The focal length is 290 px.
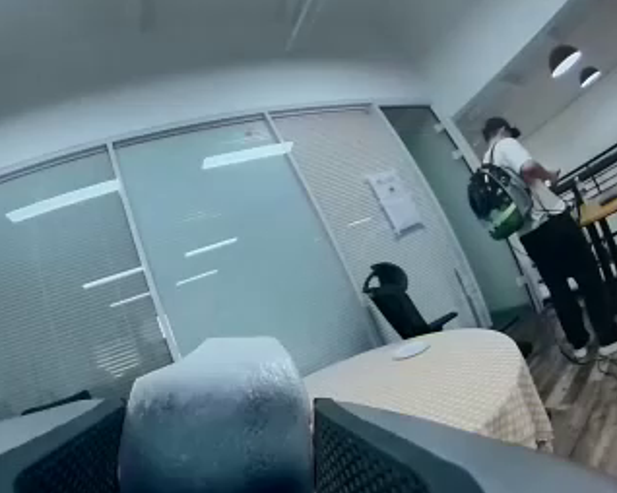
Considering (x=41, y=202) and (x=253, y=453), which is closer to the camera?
(x=253, y=453)

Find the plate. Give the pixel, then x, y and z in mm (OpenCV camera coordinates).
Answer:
(412, 346), at (428, 390, 1178)

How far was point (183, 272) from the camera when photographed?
137.8 centimetres

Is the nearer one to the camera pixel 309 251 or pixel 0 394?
pixel 0 394

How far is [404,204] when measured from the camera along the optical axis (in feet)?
7.358

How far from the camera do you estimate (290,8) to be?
2.526 metres

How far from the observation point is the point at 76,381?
0.971 meters

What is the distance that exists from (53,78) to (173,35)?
1024 mm

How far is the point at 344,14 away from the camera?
2.801 meters

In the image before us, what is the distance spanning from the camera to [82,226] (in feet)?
3.959

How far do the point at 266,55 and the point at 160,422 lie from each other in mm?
2770

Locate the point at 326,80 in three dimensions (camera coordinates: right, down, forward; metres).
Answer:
(0.219, -1.431, 2.450)

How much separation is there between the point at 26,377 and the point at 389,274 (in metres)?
1.836

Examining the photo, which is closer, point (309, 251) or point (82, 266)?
point (82, 266)

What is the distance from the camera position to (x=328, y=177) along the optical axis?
202.6cm

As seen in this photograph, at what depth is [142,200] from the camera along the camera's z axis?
1.403 metres

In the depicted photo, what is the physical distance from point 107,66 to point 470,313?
125.93 inches

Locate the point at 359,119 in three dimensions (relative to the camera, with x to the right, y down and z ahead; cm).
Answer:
(45.7, -104.1, 242.4)
